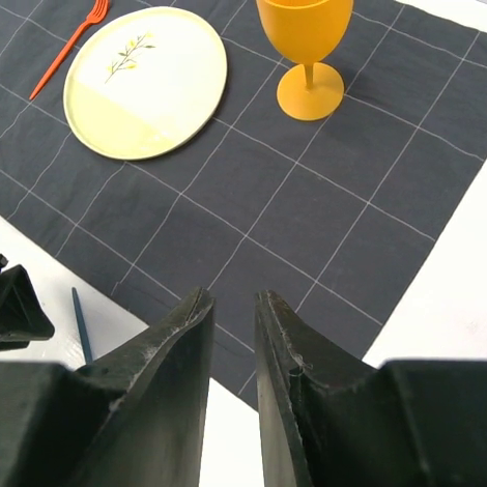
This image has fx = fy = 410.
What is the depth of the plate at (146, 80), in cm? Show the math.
Real size ~ 21.2 cm
Opposite edges: (84, 144), (207, 22)
Size in pixels = sqrt((207 - 84)**2 + (144 - 22)**2) = 173 px
Depth = focal length * real size / size in pixels = 410 * 21.2 / 173 = 50.2 cm
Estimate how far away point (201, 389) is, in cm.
10.9
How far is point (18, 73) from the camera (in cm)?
54.6
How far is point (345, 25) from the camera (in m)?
0.34
